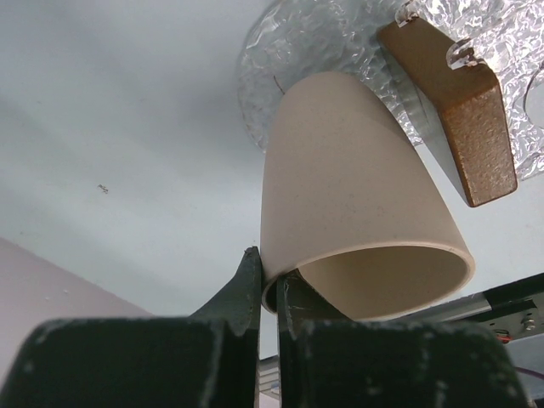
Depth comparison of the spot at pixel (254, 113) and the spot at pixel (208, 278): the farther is the spot at pixel (208, 278).
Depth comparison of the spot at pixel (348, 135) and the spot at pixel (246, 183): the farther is the spot at pixel (246, 183).
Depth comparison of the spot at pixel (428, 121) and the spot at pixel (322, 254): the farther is the spot at pixel (428, 121).
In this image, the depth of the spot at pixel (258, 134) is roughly 20.2 cm.
